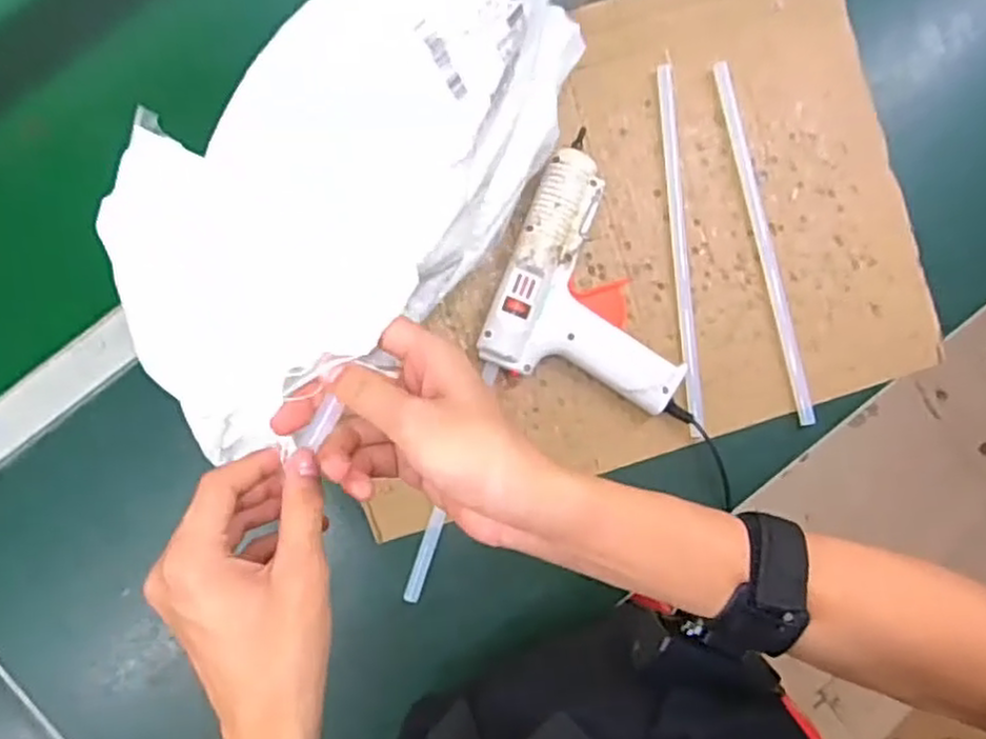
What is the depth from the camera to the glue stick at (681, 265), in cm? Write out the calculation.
Opposite edges: (662, 62), (695, 424)
True span across the line of sight ~ 29.8 cm
Apparent span = sqrt((695 - 662)**2 + (424 - 62)**2) = 364 px
Focal length ~ 760 px
Depth = focal length * true span / apparent span = 760 * 29.8 / 364 = 62.2 cm
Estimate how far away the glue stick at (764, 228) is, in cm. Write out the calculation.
Opposite edges: (717, 61), (810, 425)
True span across the line of sight ~ 31.1 cm
Apparent span = sqrt((810 - 717)**2 + (425 - 61)**2) = 376 px
Depth = focal length * true span / apparent span = 760 * 31.1 / 376 = 62.9 cm
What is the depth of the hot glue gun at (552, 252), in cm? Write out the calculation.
Opposite edges: (580, 132), (678, 415)
True span across the line of sight ~ 23.8 cm
Apparent span = sqrt((678 - 580)**2 + (415 - 132)**2) = 299 px
Depth = focal length * true span / apparent span = 760 * 23.8 / 299 = 60.5 cm
